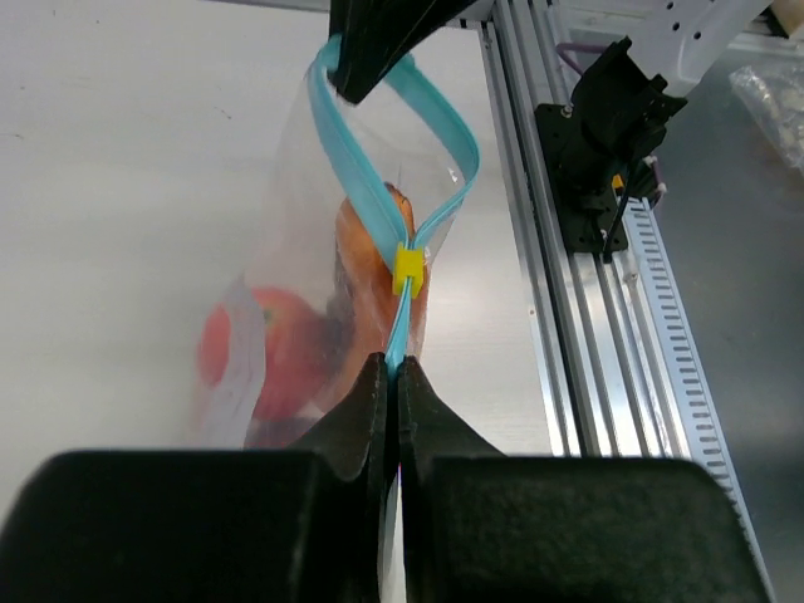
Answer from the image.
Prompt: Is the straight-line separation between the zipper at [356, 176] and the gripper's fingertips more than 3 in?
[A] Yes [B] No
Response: [B] No

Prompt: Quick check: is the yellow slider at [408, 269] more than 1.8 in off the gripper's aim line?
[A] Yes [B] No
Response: [B] No

